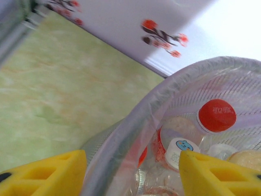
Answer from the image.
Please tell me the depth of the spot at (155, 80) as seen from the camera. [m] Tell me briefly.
The distance between the lens and the spot at (155, 80) is 0.430 m.
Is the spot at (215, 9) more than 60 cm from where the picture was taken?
Nope
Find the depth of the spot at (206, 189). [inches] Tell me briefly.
Along the camera's viewing axis, the spot at (206, 189) is 2.4 in out.
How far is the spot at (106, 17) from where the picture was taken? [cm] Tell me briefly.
The spot at (106, 17) appears at a camera distance of 34.8 cm.
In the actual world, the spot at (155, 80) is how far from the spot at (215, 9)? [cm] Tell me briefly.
From the spot at (155, 80) to the spot at (215, 9) it is 20.8 cm.
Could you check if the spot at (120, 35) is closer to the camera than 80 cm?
Yep
